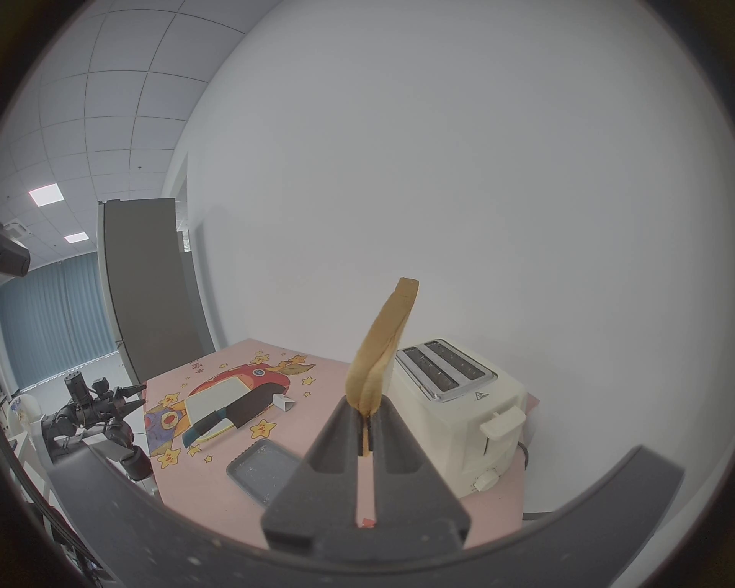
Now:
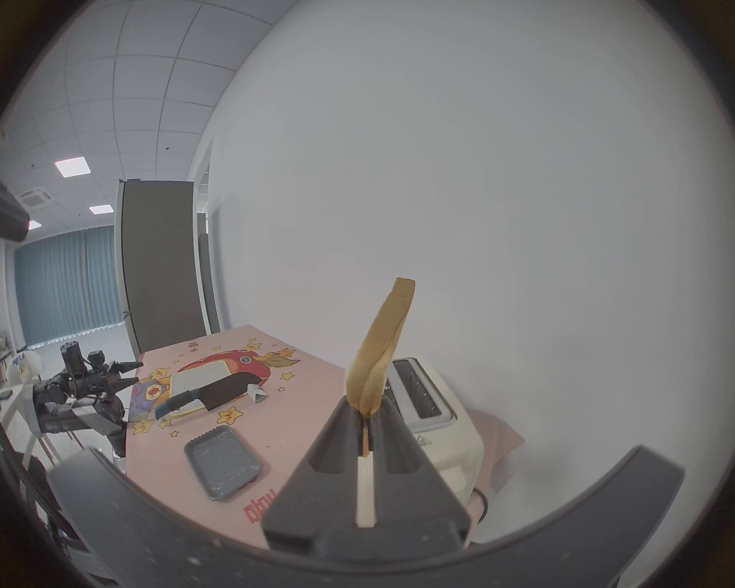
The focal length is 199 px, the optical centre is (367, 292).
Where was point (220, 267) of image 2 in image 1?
[210, 284]
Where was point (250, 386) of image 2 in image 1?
[276, 396]
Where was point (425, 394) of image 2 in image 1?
[463, 363]
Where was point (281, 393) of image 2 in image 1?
[308, 397]
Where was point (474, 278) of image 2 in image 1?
[479, 264]
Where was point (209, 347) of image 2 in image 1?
[215, 366]
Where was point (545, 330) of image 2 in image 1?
[544, 300]
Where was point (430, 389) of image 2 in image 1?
[466, 360]
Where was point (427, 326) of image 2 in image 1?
[441, 311]
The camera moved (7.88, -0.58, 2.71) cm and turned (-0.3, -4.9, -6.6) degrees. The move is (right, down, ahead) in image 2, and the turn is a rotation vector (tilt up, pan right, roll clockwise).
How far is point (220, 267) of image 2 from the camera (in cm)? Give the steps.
Same point in image 1: (210, 284)
Lens distortion: too large to triangulate
Depth ≈ 123.4 cm
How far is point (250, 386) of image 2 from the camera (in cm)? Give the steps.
Same point in image 1: (276, 396)
Lens distortion: too large to triangulate
Depth ≈ 43.4 cm
